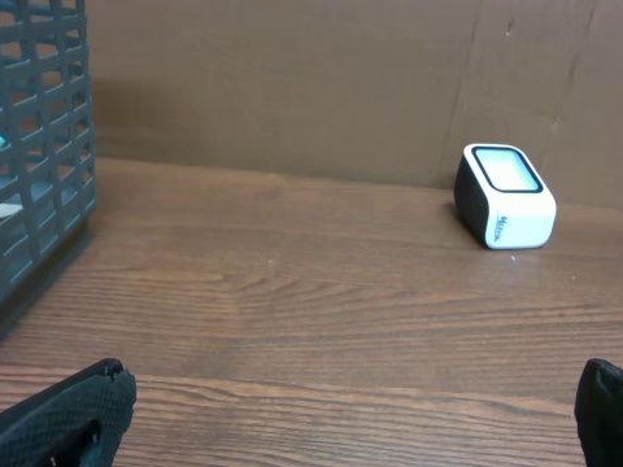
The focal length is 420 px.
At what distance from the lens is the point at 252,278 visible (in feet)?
1.327

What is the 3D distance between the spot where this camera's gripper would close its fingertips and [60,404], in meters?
0.054

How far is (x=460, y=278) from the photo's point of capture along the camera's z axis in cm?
42.5

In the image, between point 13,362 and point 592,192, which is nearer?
point 13,362

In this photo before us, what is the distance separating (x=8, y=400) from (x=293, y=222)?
1.001 ft

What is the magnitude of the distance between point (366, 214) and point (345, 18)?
0.248m

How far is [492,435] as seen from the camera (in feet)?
0.889

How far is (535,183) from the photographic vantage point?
1.578 ft

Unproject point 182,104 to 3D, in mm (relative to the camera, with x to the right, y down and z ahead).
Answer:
(-178, -180, 602)

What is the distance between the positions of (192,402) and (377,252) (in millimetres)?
247

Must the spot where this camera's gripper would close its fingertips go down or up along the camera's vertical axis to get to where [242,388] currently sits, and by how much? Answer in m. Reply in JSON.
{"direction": "down", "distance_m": 0.073}

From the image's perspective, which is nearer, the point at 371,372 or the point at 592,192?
the point at 371,372

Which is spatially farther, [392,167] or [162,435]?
[392,167]

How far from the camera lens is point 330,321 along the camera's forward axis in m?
0.358

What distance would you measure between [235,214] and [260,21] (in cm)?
25.0

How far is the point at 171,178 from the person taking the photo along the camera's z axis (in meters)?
0.583

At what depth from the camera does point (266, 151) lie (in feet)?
2.052

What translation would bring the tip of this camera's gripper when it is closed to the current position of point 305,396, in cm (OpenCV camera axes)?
(-1.1, 7.8, 19.7)

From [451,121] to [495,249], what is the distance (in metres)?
0.203

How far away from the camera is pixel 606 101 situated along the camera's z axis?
542 mm

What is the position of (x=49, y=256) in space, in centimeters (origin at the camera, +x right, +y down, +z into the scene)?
(-22.3, 2.0, 37.9)

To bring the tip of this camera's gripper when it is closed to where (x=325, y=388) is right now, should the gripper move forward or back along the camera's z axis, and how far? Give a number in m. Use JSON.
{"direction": "forward", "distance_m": 0.203}

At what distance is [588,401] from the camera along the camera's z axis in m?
0.079

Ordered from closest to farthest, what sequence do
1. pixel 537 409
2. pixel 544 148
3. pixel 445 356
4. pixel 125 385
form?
pixel 125 385 < pixel 537 409 < pixel 445 356 < pixel 544 148

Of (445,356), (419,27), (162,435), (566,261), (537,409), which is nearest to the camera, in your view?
(162,435)

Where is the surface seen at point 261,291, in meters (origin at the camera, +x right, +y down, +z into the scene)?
(-0.044, 0.052, 0.388)

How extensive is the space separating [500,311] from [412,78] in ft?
1.092
